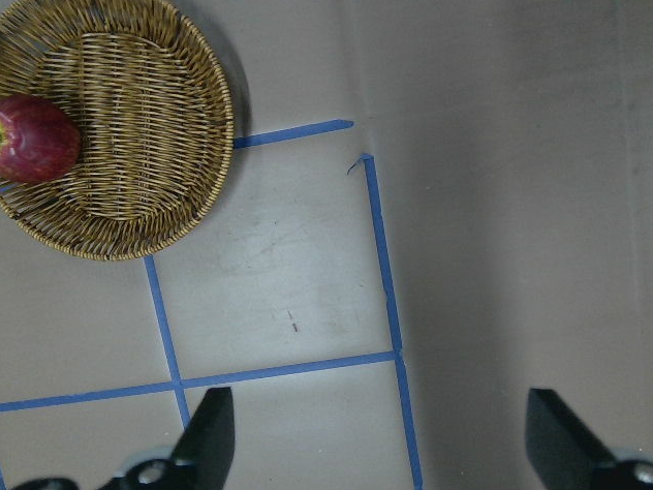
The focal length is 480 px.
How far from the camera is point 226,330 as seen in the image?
0.51m

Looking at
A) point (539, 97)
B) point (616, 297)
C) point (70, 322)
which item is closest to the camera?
point (539, 97)

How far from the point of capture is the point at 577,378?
494 millimetres

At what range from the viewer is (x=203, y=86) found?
451 mm

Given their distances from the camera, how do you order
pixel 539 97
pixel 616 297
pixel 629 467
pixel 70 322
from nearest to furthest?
1. pixel 629 467
2. pixel 539 97
3. pixel 616 297
4. pixel 70 322

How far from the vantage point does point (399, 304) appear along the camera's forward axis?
0.49 metres

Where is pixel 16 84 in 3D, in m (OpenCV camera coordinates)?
(-0.297, -0.154, 0.464)

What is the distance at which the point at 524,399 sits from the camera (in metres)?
0.50

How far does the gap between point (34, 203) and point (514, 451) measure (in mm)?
555

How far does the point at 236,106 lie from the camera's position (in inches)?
18.26

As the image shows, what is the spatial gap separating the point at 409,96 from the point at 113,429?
48.0 centimetres

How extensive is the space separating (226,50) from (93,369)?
1.202 ft

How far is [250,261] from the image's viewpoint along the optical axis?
0.49 metres

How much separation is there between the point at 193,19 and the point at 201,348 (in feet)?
1.08

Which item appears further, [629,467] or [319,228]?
[319,228]

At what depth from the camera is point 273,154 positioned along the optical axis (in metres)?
0.47

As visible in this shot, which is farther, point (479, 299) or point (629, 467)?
point (479, 299)

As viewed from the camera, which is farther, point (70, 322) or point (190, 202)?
point (70, 322)

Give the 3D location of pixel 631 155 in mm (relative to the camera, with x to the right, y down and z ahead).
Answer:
(286, -84, 444)

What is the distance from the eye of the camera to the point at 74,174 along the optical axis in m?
0.48

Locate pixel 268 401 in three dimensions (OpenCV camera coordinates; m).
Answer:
(-0.063, 0.170, 0.525)

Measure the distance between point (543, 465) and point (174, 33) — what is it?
44.2 centimetres

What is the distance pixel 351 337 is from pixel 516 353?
0.556 ft
